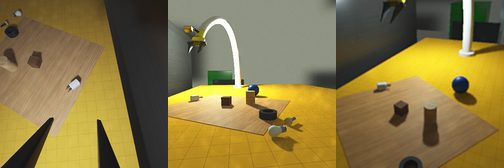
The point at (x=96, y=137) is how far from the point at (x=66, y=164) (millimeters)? ~116 mm
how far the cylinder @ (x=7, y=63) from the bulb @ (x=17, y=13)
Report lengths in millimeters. Estimated: 302 mm.
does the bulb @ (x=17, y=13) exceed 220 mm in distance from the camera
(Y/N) Y
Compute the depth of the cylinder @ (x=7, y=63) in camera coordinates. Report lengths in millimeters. 373 mm, roughly.
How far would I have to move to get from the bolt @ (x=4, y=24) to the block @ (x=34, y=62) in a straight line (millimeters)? They're about 303 mm apart.
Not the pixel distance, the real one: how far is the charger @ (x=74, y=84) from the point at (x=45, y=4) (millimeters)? Around 489 mm, point to point.
